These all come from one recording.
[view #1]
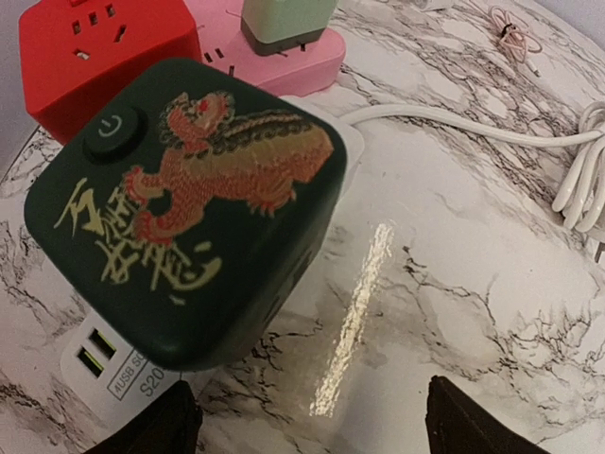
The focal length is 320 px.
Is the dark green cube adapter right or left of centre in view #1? Left
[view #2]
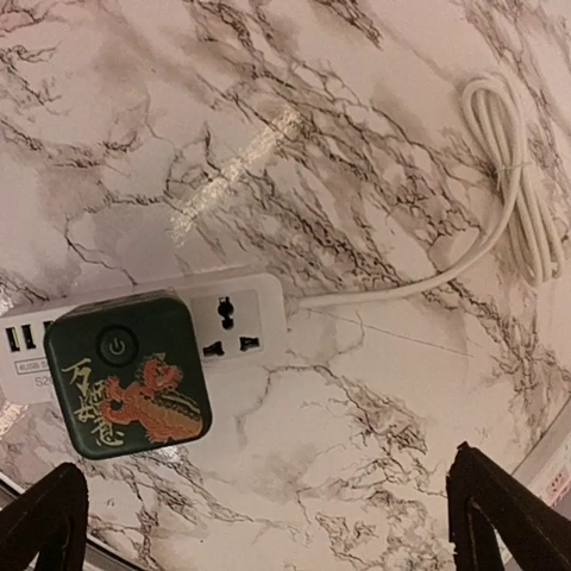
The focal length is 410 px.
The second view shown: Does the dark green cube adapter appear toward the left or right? Left
